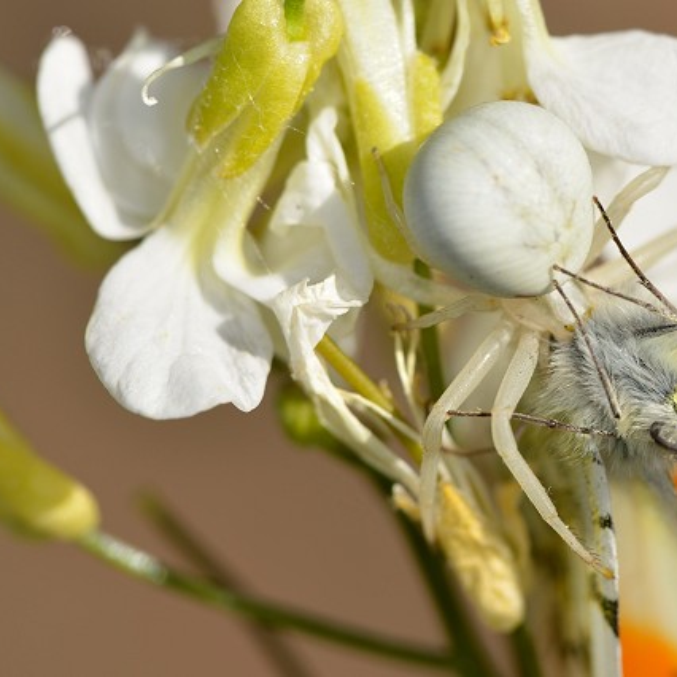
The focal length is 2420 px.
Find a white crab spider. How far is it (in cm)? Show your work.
Position in the image: (509, 255)
Opposite edges: (433, 537), (502, 102)
Span in the image = sqrt((502 - 433)^2 + (537 - 102)^2) = 440 px
Real span: about 1.1 cm
Depth = focal length * real span / span in the image = 2420 * 1.1 / 440 = 6.0 cm
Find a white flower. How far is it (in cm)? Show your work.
Position in the image: (191, 223)
Opposite edges: (143, 35), (239, 407)
Span in the image = sqrt((239 - 143)^2 + (407 - 35)^2) = 384 px
Real span: about 1.1 cm
Depth = focal length * real span / span in the image = 2420 * 1.1 / 384 = 6.9 cm
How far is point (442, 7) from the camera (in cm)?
6.8
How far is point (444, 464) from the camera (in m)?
0.07
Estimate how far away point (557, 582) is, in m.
0.07
